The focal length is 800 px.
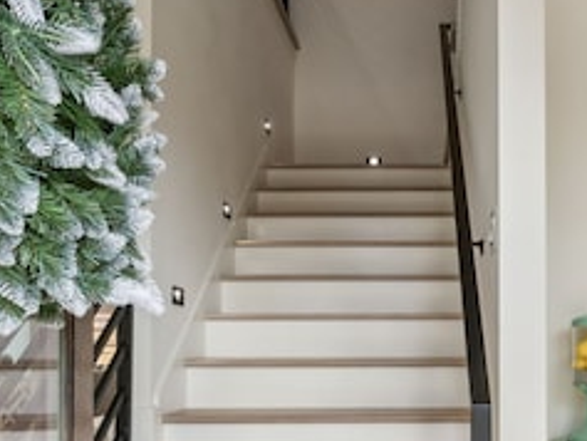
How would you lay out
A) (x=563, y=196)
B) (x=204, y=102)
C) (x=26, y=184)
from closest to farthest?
(x=26, y=184) < (x=563, y=196) < (x=204, y=102)

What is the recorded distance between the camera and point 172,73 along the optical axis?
125 inches

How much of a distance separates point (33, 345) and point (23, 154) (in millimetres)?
359

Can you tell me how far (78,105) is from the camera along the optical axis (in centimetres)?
97

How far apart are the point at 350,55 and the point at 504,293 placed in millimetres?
4408

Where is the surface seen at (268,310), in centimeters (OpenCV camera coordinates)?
(-10, 42, 367)

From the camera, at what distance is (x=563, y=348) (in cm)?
282

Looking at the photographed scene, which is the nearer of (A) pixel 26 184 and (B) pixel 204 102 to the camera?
(A) pixel 26 184

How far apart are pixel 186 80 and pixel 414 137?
3111 mm

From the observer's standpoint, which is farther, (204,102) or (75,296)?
(204,102)

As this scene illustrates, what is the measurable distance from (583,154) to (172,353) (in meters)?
1.73

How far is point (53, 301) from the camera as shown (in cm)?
103

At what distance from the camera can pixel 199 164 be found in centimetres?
351

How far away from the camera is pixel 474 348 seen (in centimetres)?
198

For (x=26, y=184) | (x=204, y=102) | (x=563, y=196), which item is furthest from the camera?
(x=204, y=102)

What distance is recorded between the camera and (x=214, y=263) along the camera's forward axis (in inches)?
145

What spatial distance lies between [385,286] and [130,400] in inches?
49.1

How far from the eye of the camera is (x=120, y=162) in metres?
1.06

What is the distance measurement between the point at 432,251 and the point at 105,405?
171 cm

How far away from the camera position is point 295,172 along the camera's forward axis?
16.1 ft

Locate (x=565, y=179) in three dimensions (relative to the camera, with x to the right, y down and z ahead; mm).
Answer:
(1029, -158, 2954)

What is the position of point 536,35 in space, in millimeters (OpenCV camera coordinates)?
(675, -507, 2227)
